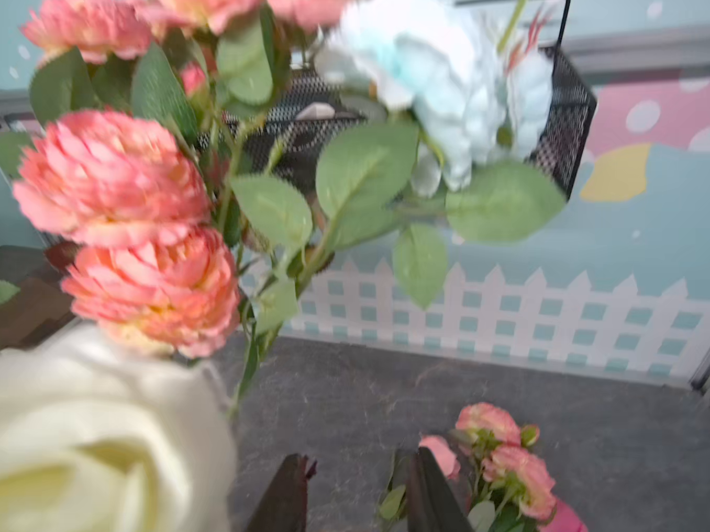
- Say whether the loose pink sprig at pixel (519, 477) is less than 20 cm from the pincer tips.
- no
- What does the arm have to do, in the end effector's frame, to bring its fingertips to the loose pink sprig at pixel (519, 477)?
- 18.5 cm to the right, 27.1 cm down, 20.0 cm forward
